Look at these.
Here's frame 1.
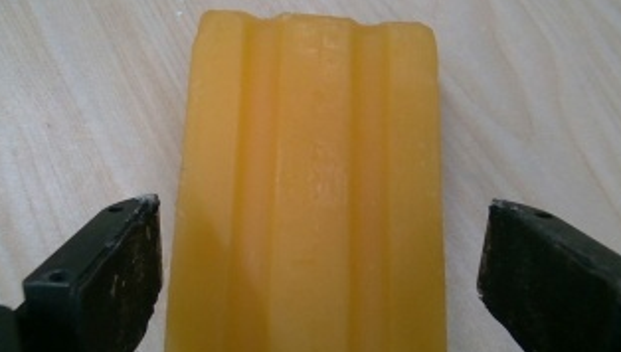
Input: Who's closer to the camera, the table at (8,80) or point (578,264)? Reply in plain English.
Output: Of the table at (8,80) and point (578,264), nearest the camera position is point (578,264).
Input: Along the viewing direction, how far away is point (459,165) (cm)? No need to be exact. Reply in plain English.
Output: From the viewpoint of this photo, point (459,165) is 16 cm away.
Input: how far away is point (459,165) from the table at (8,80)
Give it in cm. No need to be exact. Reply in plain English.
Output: The table at (8,80) and point (459,165) are 16 cm apart.
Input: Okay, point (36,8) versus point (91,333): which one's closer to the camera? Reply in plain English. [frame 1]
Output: Of point (36,8) and point (91,333), the one in front from the camera's view is point (91,333).
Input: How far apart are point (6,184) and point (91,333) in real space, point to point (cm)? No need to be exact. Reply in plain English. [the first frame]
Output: The actual distance between point (6,184) and point (91,333) is close to 10 cm.
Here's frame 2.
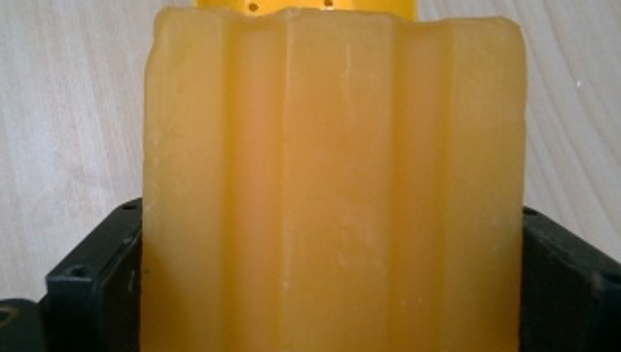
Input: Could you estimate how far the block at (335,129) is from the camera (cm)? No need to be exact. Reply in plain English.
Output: The block at (335,129) is at a depth of 7 cm.
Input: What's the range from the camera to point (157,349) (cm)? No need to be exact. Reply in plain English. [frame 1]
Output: The camera is separated from point (157,349) by 13 cm.
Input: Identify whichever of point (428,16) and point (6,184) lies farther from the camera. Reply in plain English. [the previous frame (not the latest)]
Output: Comparing how far point (428,16) and point (6,184) are from the camera, the farther is point (428,16).
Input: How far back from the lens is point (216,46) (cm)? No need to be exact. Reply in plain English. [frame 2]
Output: In camera coordinates, point (216,46) has a depth of 7 cm.
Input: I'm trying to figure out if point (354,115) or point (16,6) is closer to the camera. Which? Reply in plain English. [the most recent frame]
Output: Of point (354,115) and point (16,6), the shallower in depth is point (354,115).
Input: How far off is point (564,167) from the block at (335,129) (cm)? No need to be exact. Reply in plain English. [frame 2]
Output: The block at (335,129) and point (564,167) sit about 18 cm from each other.
